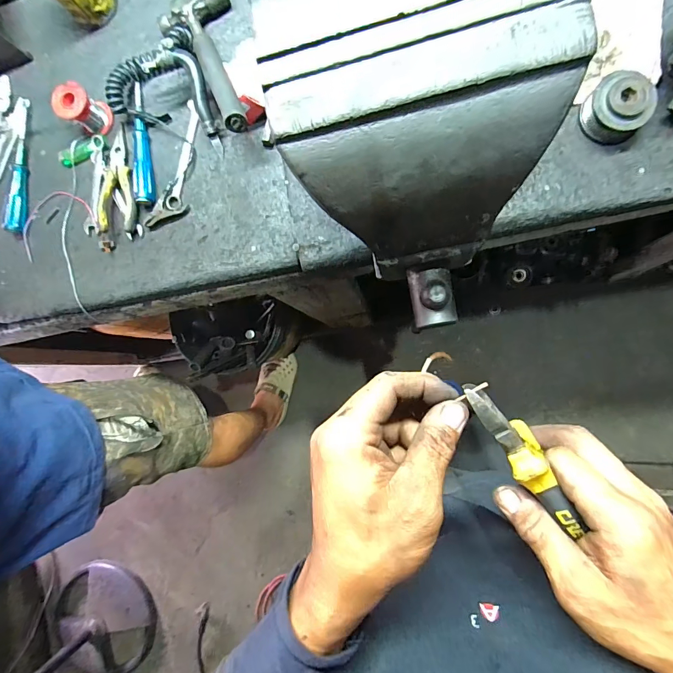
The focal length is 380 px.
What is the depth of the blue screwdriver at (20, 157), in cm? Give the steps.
Edge pixels: (23, 97), (14, 235)
Physical size parallel to the image plane ≈ 21.4 cm
Apparent size = √((23 − 14)² + (235 − 97)²) = 138 px
Distance from the camera = focal length × physical size / apparent size = 380 × 21.4 / 138 = 58.9 cm
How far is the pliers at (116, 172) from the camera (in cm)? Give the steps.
Edge pixels: (124, 126), (124, 229)
Physical size parallel to the image plane ≈ 15.0 cm
Apparent size = 229 − 126 = 103 px
Distance from the camera = focal length × physical size / apparent size = 380 × 15.0 / 103 = 55.3 cm
